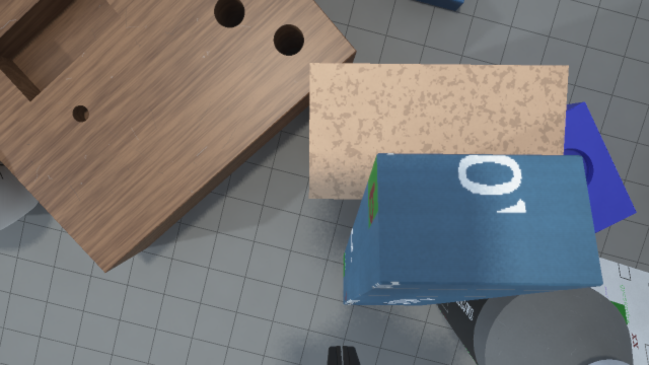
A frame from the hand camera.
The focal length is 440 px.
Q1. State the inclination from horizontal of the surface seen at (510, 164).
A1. 22 deg.

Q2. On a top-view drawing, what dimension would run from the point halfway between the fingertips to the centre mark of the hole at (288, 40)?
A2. 129 millimeters.

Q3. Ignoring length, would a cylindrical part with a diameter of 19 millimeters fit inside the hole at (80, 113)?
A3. Nope.

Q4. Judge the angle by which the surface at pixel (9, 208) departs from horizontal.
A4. 83 deg.

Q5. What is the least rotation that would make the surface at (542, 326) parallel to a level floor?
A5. 58 deg.

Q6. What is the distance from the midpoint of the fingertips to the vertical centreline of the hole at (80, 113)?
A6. 162 millimeters.

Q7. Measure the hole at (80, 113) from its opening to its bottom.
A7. 12 millimeters.

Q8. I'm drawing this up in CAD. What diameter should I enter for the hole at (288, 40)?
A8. 16 millimeters.

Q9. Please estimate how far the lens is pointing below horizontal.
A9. 85 deg.

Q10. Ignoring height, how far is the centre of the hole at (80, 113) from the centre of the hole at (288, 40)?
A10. 118 millimeters.

